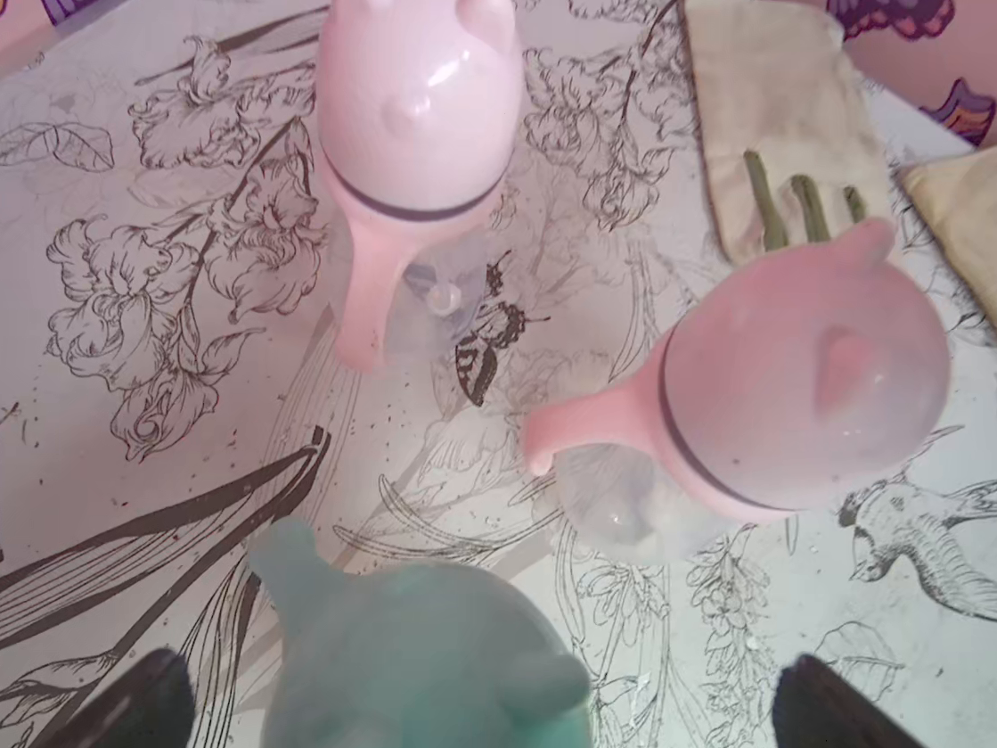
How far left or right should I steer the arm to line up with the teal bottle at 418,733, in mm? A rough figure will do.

left 11 mm

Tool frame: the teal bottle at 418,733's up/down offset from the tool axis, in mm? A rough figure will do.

down 8 mm

